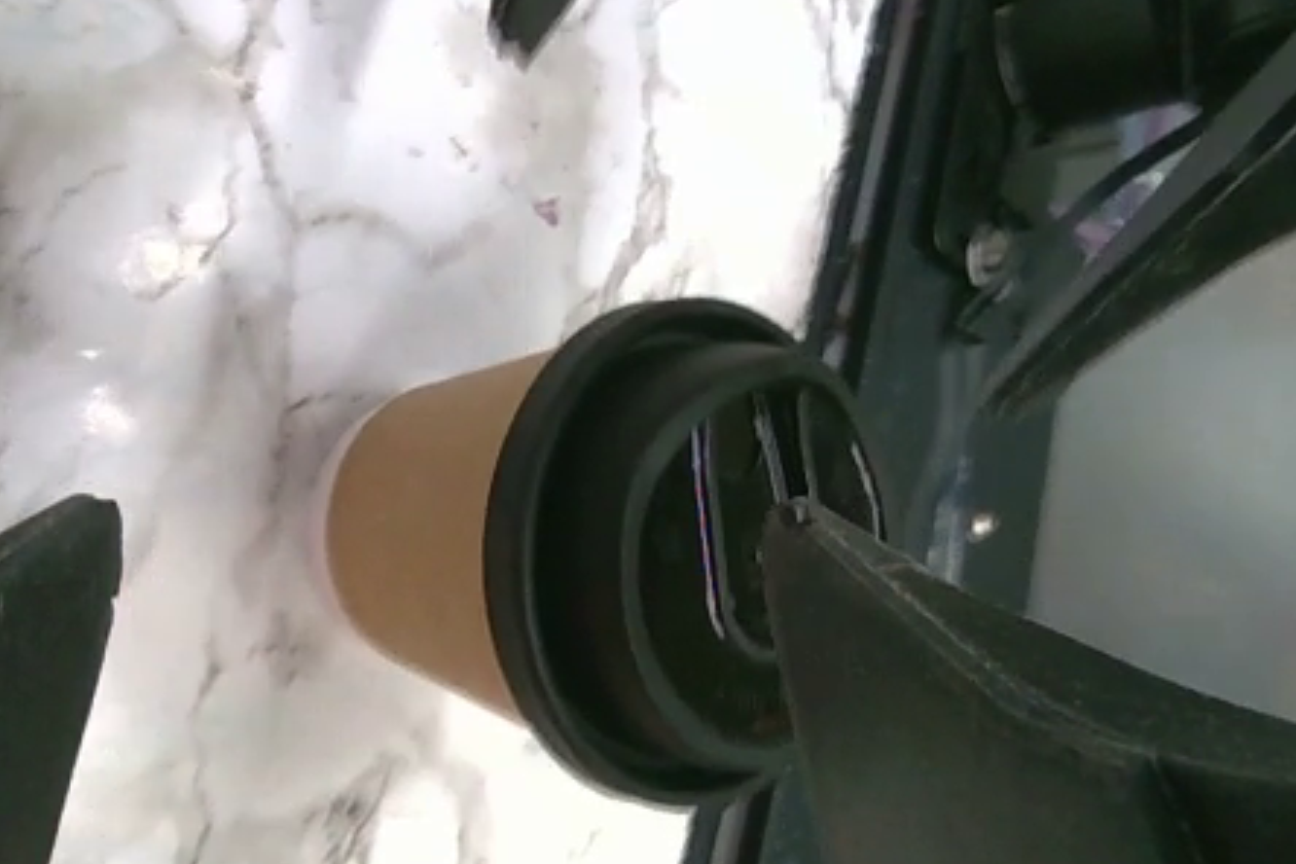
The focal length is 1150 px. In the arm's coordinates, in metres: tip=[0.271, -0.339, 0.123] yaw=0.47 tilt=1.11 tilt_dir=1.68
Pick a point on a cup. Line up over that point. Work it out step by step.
Cup: pixel (541, 518)
Spot straight below the gripper: (156, 524)
Offset right in the image ≈ 0.030 m
Offset up in the image ≈ 0.001 m
Image right, in the arm's axes = (cos(yaw), sin(yaw)) = (cos(0.47), sin(0.47)) = (0.892, 0.453)
Image up, in the arm's axes = (-sin(yaw), cos(yaw)) = (-0.453, 0.892)
Move = offset right · image right + offset up · image up = 0.030 · (0.892, 0.453) + 0.001 · (-0.453, 0.892) = (0.026, 0.014) m
Goal = tip + move = (0.271, -0.339) + (0.026, 0.014) = (0.297, -0.325) m
Length of the move = √(0.026² + 0.014²) = 0.030 m
Lined up before moving (within 0.02 m)? 0.030 ≥ 0.02, so no
